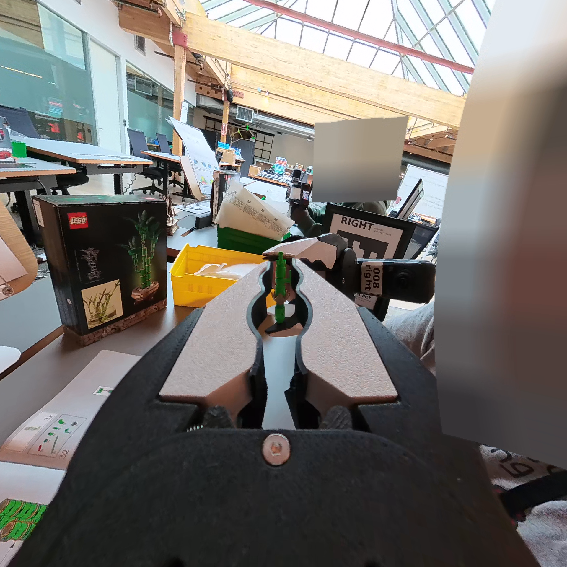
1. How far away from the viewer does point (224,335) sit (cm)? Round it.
8 cm from the camera.
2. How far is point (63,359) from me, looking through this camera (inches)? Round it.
16 in, roughly.
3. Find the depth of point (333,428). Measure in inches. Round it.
Approximately 2 in.
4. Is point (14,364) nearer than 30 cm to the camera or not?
no
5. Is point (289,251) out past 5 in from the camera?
yes
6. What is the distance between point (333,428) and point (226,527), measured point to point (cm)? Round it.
It's about 3 cm.
